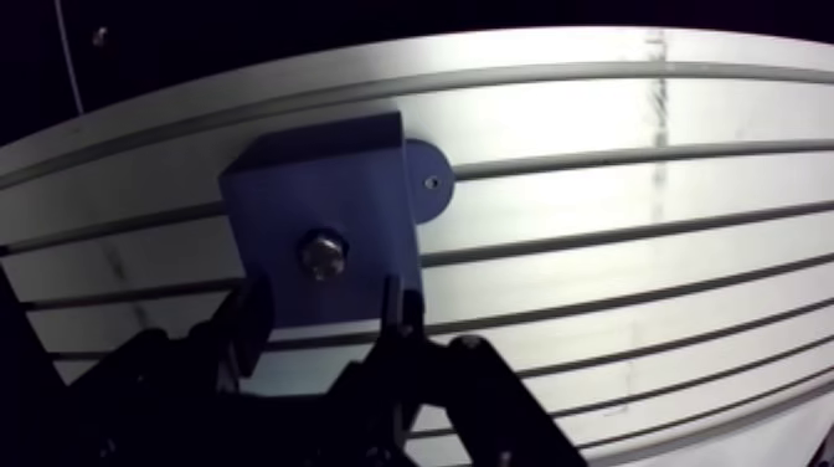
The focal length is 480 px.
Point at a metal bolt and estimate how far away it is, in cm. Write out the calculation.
Pixel: (323, 249)
Opposite edges: (323, 232), (323, 280)
Apparent span = 280 - 232 = 48 px
Real span ≈ 1.9 cm
Depth = focal length * real span / apparent span = 480 * 1.9 / 48 = 19.0 cm
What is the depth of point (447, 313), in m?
0.29
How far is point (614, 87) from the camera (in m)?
0.23
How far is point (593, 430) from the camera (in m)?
0.35
